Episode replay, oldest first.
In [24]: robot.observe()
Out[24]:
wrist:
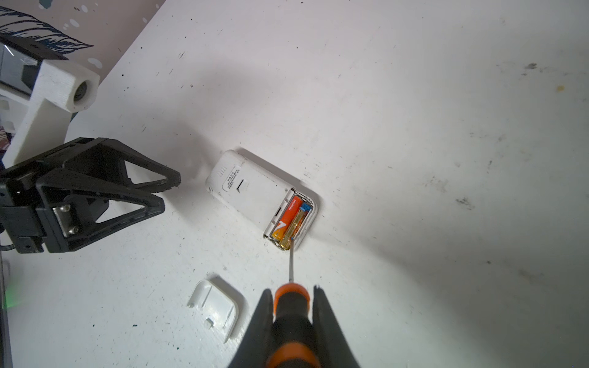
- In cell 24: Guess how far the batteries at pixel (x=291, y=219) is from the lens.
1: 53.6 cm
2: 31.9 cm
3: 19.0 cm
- 3
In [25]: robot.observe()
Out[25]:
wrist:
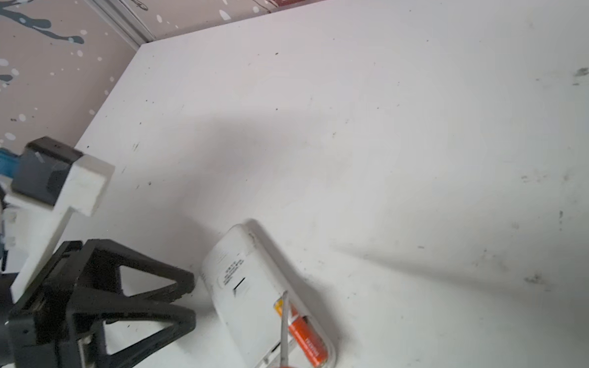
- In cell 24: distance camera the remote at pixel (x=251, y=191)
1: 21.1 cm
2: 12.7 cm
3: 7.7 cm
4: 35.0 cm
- 1
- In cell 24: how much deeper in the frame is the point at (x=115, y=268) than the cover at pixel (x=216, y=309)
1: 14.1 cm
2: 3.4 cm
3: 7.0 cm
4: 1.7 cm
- 3
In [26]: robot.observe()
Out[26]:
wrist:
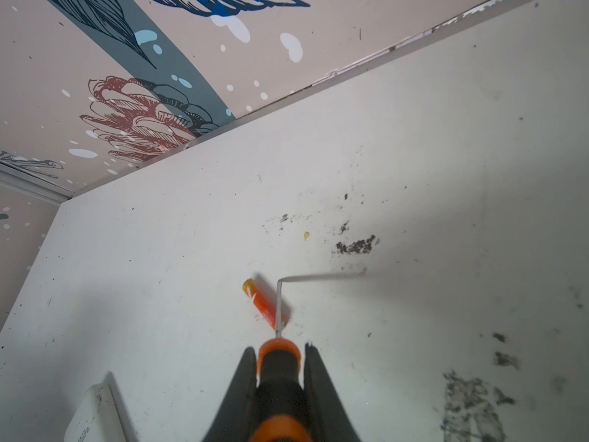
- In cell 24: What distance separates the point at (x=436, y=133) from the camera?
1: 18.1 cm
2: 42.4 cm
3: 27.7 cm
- 1
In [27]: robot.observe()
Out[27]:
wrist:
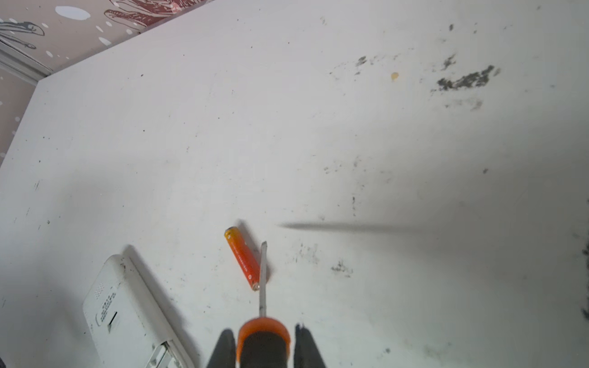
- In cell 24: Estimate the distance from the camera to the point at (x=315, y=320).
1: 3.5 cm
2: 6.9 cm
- 2
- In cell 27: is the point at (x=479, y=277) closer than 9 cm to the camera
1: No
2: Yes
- 1
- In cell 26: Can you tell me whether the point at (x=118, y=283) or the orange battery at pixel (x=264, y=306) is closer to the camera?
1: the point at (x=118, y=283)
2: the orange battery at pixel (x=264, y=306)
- 2
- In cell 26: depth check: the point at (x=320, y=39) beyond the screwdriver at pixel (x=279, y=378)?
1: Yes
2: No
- 1
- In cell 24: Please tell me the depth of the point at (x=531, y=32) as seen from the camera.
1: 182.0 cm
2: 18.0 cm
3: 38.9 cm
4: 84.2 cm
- 2
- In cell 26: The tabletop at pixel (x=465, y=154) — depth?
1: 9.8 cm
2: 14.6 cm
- 2
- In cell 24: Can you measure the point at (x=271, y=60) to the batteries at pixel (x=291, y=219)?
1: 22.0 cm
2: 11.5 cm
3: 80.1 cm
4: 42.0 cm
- 1
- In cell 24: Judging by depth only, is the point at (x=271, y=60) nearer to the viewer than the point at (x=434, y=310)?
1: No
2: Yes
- 1
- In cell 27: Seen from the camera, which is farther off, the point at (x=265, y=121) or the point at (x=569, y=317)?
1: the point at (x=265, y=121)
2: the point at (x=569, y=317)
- 1
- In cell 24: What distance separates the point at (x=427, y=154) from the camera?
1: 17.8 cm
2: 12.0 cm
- 1
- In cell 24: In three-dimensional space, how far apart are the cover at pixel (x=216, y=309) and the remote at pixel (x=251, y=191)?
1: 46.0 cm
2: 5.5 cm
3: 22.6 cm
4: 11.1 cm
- 4
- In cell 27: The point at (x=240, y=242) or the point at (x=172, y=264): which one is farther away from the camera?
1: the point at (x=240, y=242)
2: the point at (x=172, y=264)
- 2
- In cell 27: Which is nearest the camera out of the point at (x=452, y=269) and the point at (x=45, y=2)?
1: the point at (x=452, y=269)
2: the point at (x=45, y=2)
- 1
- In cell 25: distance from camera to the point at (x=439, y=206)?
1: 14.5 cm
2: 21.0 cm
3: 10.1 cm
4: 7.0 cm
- 2
